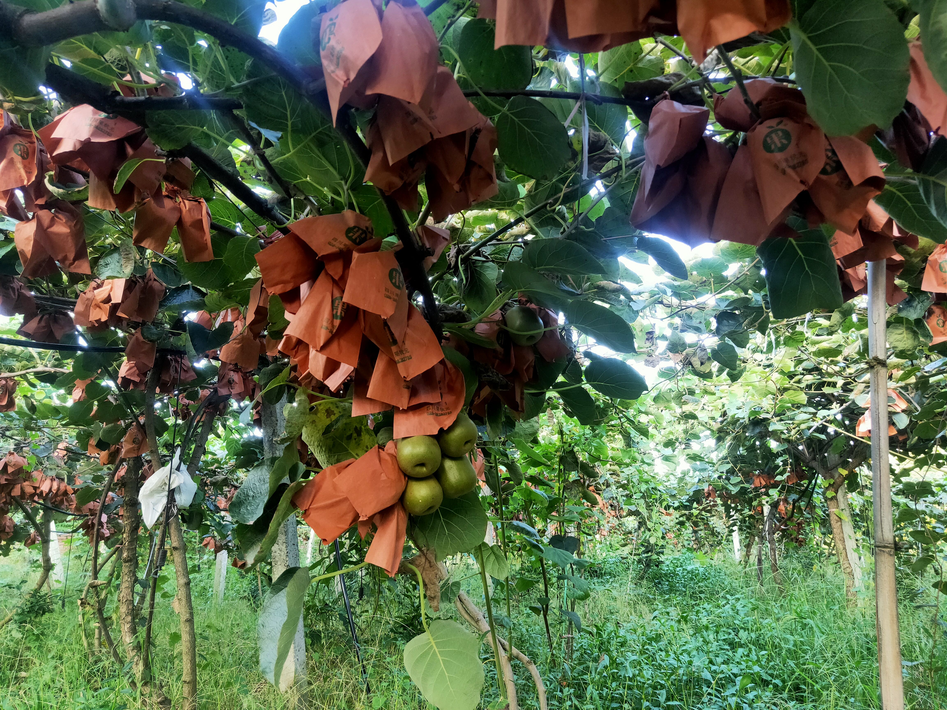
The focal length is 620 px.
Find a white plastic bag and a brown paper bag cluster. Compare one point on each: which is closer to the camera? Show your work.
White plastic bag: at (160, 489), depth ≈ 205.7 cm
Brown paper bag cluster: at (753, 172), depth ≈ 84.5 cm
Comparison: 84.5 < 205.7
Closer: brown paper bag cluster
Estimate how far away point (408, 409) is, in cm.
109.6
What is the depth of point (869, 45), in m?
0.726
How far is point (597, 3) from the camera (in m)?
0.687
